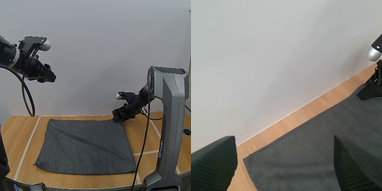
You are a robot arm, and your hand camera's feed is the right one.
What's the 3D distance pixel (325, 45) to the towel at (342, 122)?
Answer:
0.20 metres.
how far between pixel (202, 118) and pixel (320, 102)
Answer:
0.29 metres.
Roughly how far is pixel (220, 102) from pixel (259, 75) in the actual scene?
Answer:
0.09 metres.
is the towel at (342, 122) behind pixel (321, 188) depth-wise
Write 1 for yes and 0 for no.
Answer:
1
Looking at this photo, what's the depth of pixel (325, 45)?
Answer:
0.40 metres.
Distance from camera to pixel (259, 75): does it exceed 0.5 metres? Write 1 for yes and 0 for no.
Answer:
0
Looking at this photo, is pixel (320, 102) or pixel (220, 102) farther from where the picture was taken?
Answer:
Pixel (320, 102).
